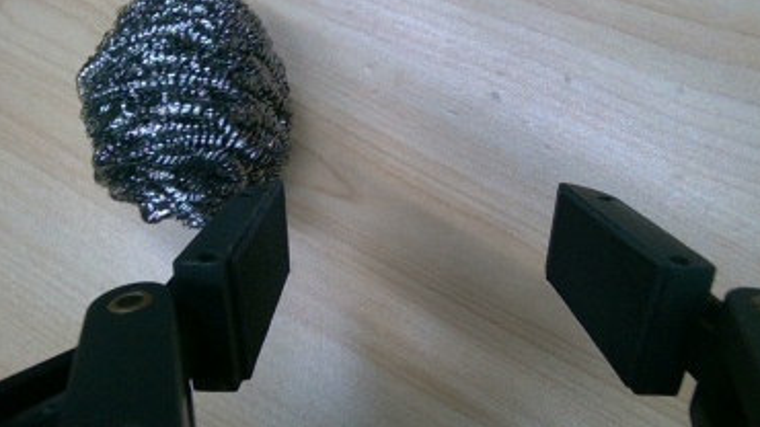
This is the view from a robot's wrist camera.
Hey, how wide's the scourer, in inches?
2.1 inches
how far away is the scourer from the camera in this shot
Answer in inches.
4.0 inches
